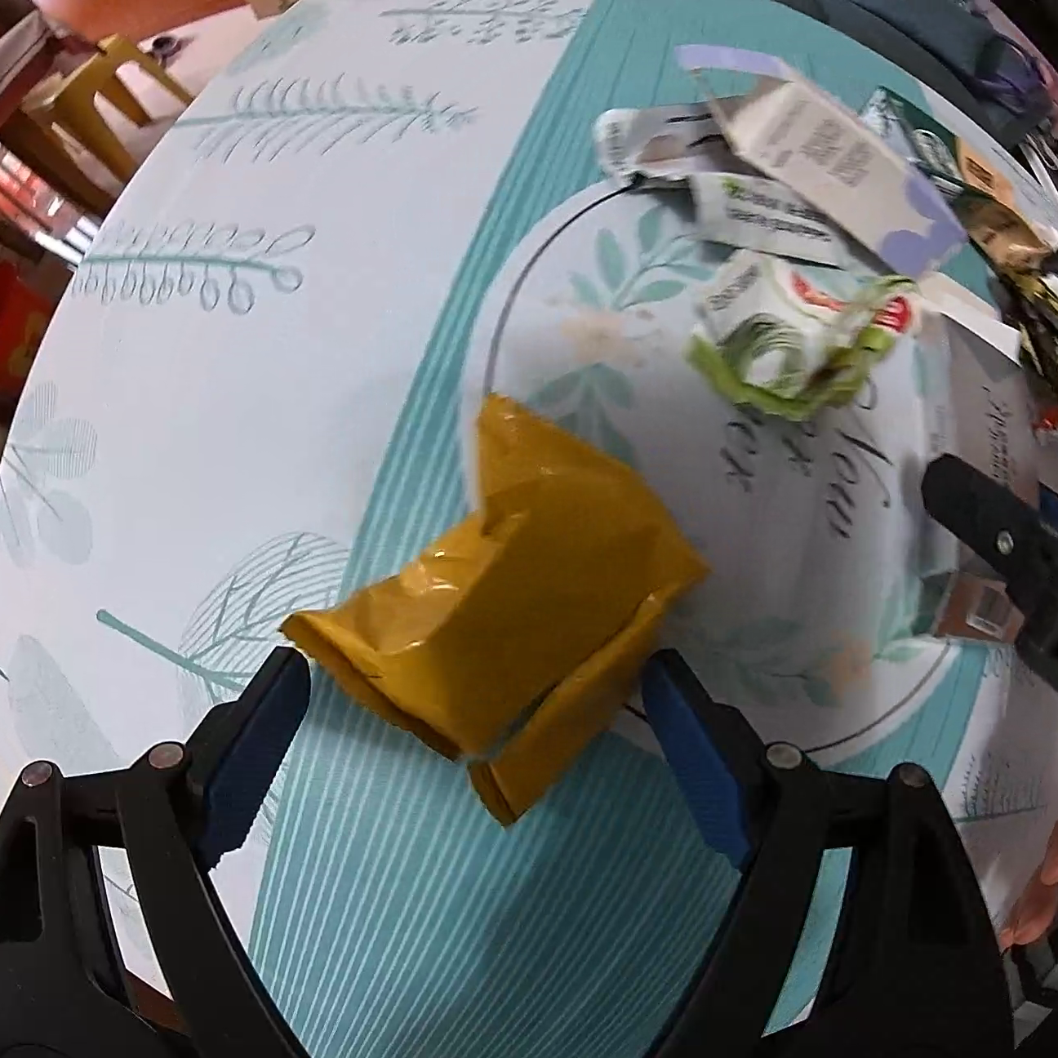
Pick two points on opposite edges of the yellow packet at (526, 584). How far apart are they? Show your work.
Real size ≈ 8.1 cm
Endpoints: (398, 726), (631, 469)
Size in pixels = √((631 - 398)² + (726 - 469)²) = 347 px
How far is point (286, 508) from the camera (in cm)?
13.6
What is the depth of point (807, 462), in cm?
12.7
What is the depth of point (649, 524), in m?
0.11
